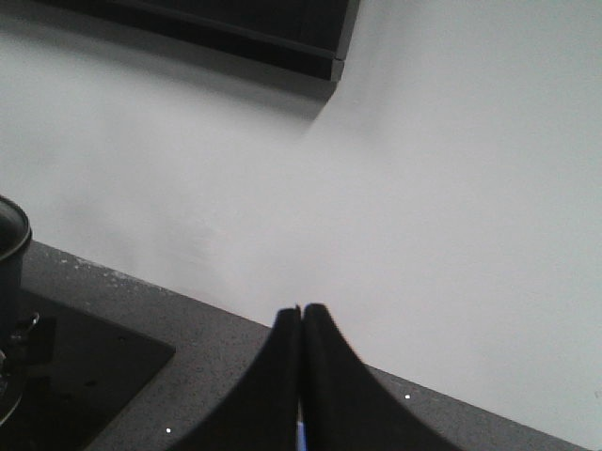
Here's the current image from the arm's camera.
- Report the depth value at point (x=243, y=192).
- 515 mm
- Report the depth value at point (x=468, y=73).
- 432 mm
- Report the depth value at point (x=94, y=312).
- 506 mm
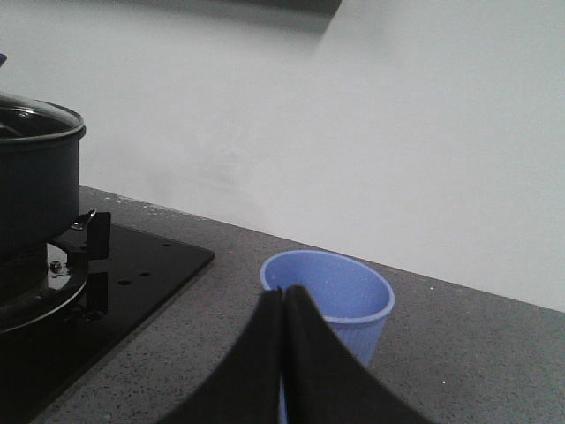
- Report the depth value at the light blue cup seen at (x=341, y=288).
- 292 mm
- Report the depth value at point (x=510, y=161).
- 467 mm
- Report the depth value at point (x=327, y=64).
- 493 mm
